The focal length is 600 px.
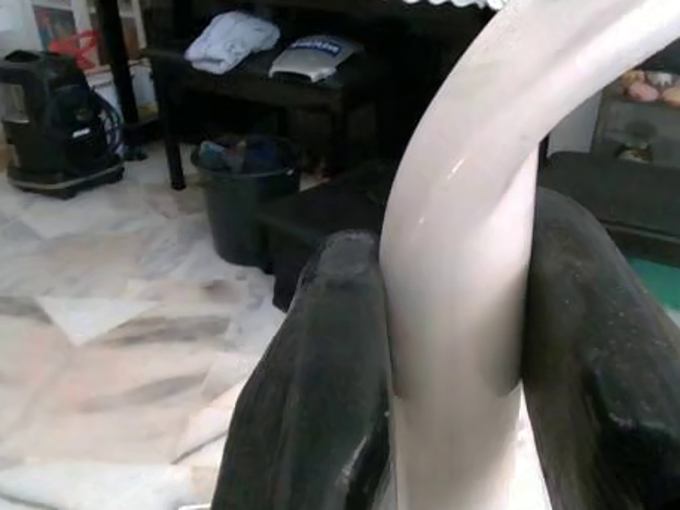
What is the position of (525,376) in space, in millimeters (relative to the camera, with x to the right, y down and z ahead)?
(26, 17, 81)

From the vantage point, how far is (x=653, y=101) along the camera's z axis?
1304mm

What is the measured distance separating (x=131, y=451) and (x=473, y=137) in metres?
1.045

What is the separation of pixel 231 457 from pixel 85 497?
0.995 m

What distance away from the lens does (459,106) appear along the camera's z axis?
6.7 cm

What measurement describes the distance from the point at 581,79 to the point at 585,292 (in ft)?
0.079

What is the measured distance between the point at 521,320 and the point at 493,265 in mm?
12

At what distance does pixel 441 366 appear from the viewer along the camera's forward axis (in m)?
0.080

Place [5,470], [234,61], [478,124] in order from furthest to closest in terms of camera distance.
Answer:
[234,61], [5,470], [478,124]

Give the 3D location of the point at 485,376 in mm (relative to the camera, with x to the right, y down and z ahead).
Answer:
(20, 17, 81)

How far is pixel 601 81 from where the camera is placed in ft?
0.211

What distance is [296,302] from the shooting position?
3.07 inches

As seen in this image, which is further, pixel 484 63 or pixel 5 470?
pixel 5 470

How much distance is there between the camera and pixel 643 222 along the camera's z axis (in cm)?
89.4

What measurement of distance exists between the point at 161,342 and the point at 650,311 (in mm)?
1226

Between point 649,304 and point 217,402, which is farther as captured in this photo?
point 217,402

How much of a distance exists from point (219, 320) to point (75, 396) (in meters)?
0.303

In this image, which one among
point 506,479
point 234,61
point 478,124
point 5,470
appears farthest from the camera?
point 234,61

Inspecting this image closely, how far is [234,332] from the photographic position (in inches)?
48.67

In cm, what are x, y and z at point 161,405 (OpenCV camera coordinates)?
(-31.2, 26.5, 107.4)

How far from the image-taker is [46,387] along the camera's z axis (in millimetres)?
1117

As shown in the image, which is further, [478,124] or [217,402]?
[217,402]

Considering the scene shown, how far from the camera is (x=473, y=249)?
70 mm
